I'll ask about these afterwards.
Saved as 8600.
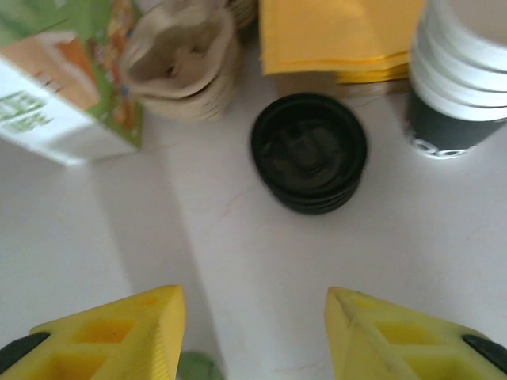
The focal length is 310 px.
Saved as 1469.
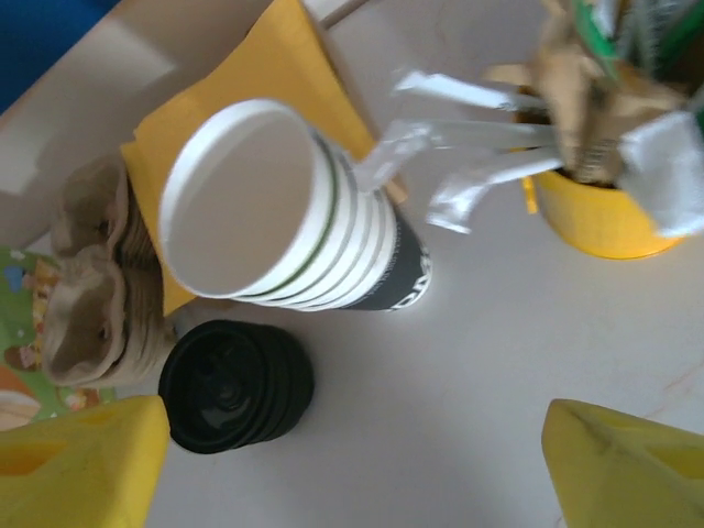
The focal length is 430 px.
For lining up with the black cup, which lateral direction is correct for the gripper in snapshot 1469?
left
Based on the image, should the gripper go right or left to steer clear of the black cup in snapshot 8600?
left
